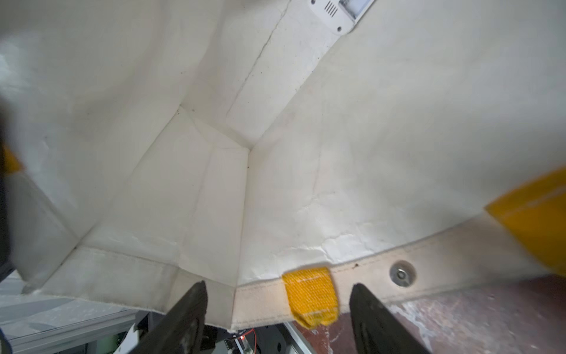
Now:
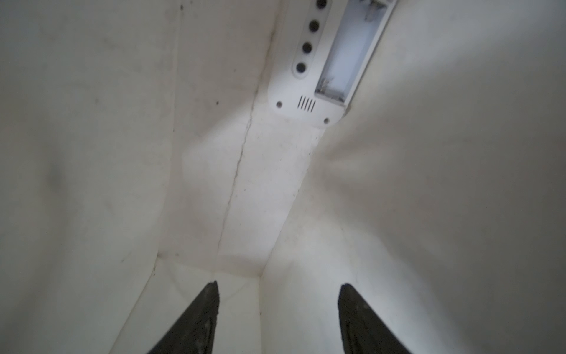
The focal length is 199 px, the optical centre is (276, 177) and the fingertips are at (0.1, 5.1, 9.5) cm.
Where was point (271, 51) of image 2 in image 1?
out of view
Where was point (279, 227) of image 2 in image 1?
[276, 114]
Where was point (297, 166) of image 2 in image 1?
[306, 66]
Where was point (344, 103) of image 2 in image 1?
[355, 20]
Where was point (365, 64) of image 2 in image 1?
out of view
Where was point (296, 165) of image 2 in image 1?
[305, 65]
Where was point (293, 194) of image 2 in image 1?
[295, 89]
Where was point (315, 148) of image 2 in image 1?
[323, 55]
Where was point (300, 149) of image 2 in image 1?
[313, 52]
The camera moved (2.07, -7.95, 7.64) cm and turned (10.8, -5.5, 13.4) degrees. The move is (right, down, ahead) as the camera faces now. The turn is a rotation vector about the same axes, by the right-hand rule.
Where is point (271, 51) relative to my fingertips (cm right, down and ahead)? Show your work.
Match in image 1: out of view, so can't triangulate
Depth ≈ 14.3 cm
Right of the camera ≈ -0.3 cm
Down from the camera ≈ -8.5 cm
Offset = (right, down, depth) - fingertips = (-0.3, -8.5, 14.3) - (0.1, 5.1, 9.5) = (-0.4, -13.6, 4.8) cm
Between the fingers? no
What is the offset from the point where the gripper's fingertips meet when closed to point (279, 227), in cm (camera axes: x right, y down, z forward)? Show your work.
Match in image 1: (276, 114)
Lens distortion: small, but non-square pixels can throw off triangulation
Depth ≈ 22.5 cm
Right of the camera ≈ 0.4 cm
Down from the camera ≈ 5.2 cm
Offset = (right, down, depth) - fingertips = (0.4, 5.2, 22.5) - (0.1, 5.1, 9.5) = (0.3, 0.1, 13.0) cm
Between the fingers? no
